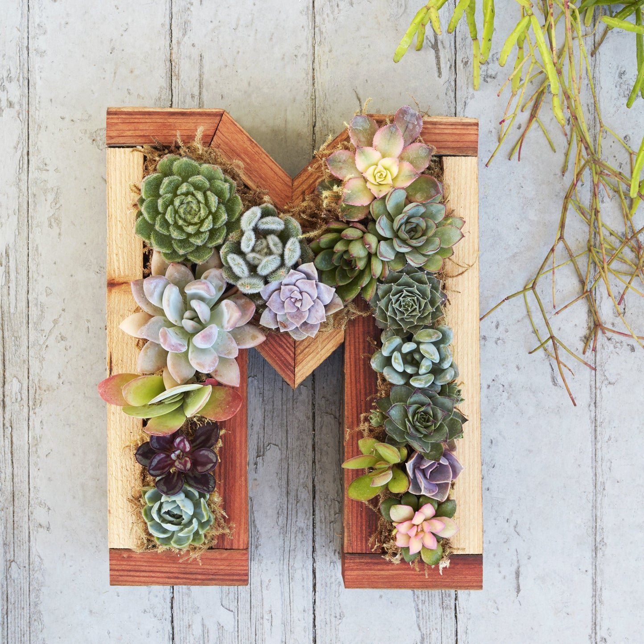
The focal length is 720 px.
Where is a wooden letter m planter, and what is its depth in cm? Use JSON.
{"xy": [286, 362], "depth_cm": 47.5}
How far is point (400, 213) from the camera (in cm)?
43.9
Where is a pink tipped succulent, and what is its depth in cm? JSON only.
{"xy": [379, 160], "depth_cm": 43.9}
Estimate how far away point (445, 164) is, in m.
0.474
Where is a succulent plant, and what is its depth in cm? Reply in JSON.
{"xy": [168, 400], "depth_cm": 42.8}
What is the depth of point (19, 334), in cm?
53.2
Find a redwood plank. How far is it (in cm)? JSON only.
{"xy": [354, 408], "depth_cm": 47.8}
